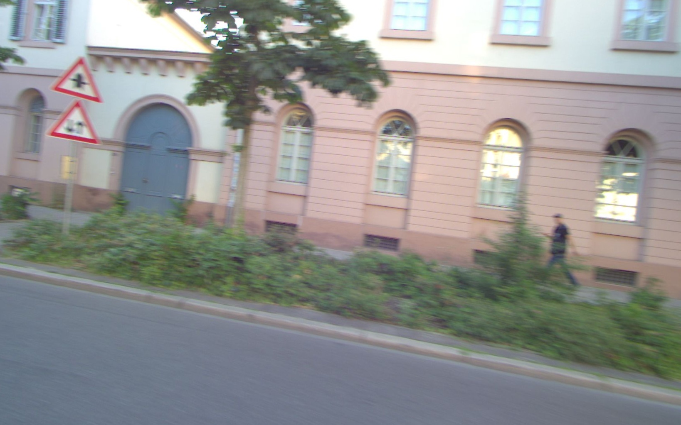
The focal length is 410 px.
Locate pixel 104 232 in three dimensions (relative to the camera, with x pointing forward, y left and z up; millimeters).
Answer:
(7549, 4398, -357)

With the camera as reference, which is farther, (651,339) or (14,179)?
(14,179)

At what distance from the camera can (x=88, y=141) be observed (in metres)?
7.32

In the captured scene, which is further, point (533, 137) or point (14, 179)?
point (14, 179)

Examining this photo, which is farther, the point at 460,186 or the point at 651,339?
the point at 460,186

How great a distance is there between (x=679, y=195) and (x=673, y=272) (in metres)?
1.91

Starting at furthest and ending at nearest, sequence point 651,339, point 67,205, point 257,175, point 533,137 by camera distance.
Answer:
point 67,205 > point 257,175 > point 533,137 > point 651,339

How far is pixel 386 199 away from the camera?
12149 millimetres

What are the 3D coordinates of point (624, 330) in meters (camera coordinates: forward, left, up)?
(5.78, -3.92, -1.57)

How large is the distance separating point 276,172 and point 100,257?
6545 millimetres

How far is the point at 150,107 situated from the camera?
13992mm

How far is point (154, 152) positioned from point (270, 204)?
4743 mm

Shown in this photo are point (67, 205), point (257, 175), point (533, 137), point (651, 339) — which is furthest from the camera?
point (67, 205)

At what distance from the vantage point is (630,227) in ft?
36.3

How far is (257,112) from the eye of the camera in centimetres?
717

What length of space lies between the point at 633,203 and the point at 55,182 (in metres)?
18.0

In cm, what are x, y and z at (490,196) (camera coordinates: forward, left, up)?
(1200, -435, 46)

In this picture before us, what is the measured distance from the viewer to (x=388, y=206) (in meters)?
12.2

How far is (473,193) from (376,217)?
279 cm

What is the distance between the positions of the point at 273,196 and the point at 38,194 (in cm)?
658

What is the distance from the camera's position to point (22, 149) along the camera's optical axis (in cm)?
1450

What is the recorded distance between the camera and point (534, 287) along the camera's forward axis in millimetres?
6769

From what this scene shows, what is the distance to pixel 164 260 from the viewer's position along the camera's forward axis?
246 inches
